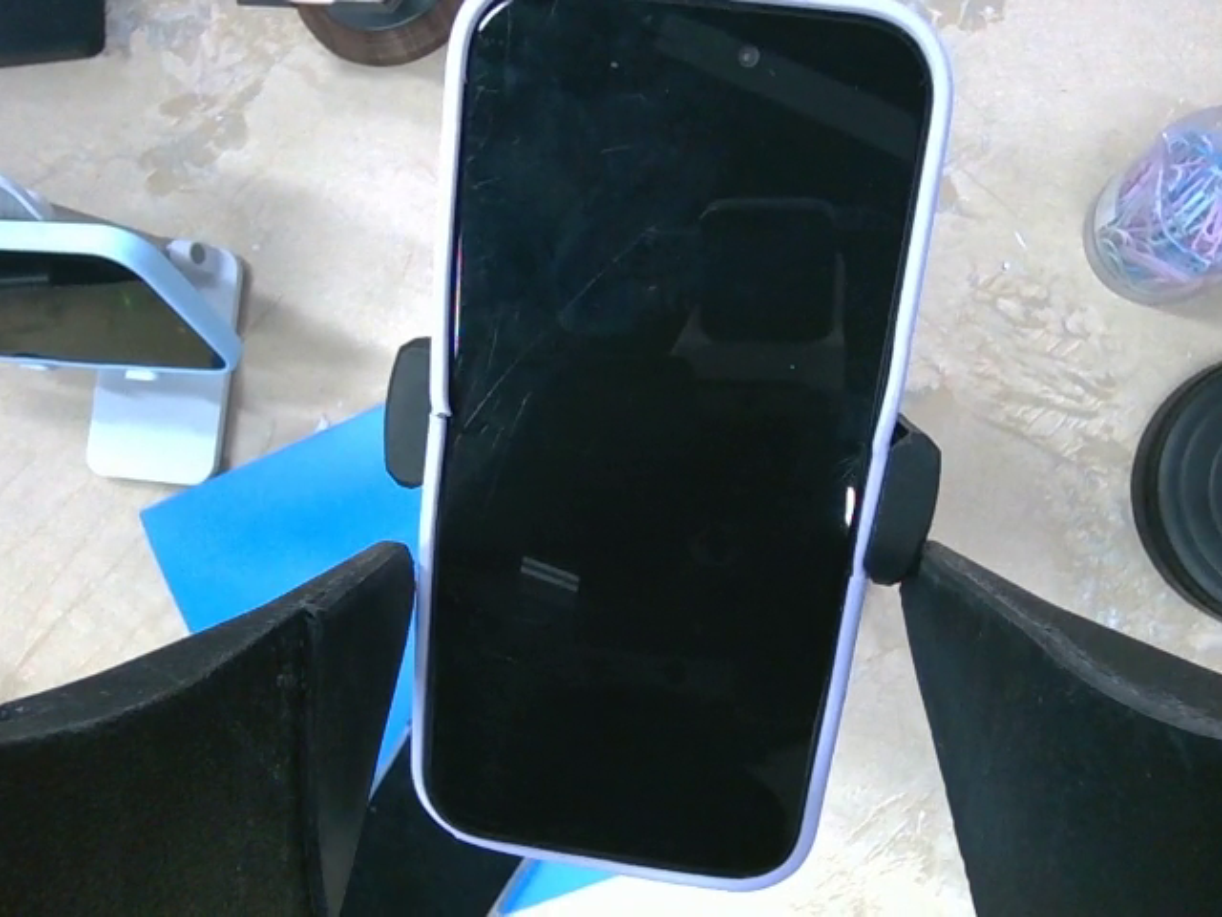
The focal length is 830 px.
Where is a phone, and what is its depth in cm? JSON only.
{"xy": [682, 383], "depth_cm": 13.2}
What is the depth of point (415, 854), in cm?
35.4
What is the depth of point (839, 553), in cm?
13.5
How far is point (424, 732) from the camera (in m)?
0.15
